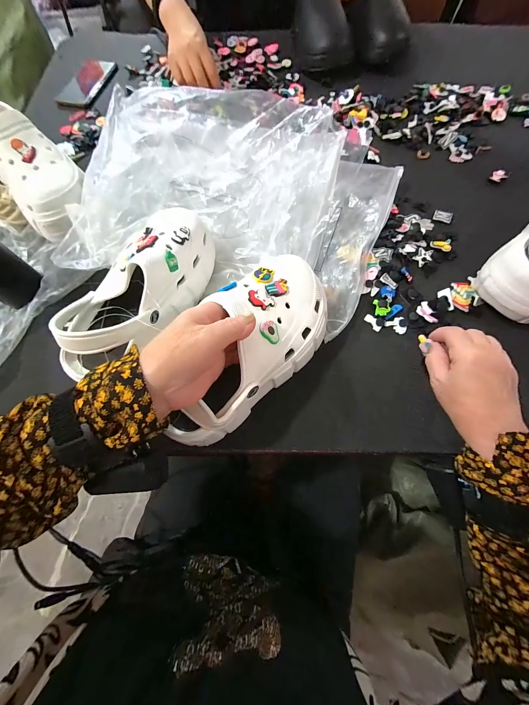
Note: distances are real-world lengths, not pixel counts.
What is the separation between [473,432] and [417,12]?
170.0cm

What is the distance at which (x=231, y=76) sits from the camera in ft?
1.926

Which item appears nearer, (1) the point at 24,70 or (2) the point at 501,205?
(2) the point at 501,205

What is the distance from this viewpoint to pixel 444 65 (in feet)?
2.630

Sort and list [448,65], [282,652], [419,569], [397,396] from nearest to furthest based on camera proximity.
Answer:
[397,396] → [282,652] → [419,569] → [448,65]

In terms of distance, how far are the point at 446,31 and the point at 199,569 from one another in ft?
4.443

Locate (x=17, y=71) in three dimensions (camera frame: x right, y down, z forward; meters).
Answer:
(-0.742, -0.843, 0.803)

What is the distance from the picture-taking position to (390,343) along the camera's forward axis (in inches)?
14.38

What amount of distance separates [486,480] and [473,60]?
3.976 feet

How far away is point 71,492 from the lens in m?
0.210

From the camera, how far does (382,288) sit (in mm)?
386

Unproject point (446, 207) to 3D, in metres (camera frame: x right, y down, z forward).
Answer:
(0.307, -0.244, 0.450)

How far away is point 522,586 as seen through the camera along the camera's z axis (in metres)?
0.235

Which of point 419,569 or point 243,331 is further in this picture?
point 419,569

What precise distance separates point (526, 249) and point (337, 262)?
214 millimetres

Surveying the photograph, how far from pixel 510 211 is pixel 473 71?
2.490ft

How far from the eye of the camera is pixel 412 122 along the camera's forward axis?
518mm

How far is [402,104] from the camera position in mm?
540

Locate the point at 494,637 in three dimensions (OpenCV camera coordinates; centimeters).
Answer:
(21.1, 26.1, 24.5)

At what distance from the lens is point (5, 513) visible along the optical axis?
20.8 cm

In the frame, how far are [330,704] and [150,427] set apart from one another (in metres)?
0.501

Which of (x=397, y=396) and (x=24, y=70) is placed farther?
(x=24, y=70)

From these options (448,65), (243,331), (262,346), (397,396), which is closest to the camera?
(243,331)
